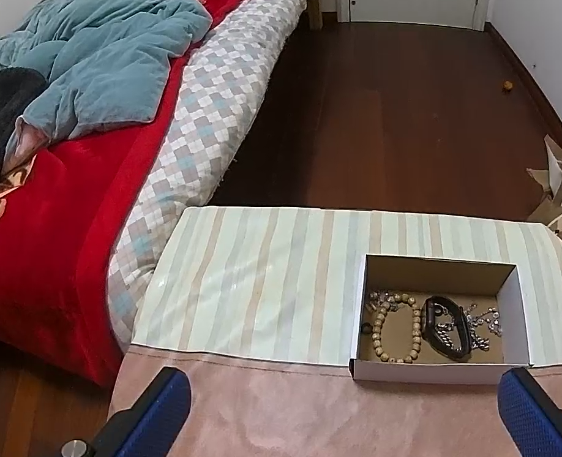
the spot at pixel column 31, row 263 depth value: 493mm
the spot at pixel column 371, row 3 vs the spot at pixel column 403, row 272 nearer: The spot at pixel column 403, row 272
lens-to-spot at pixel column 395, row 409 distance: 342mm
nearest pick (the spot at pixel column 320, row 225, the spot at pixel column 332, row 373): The spot at pixel column 332, row 373
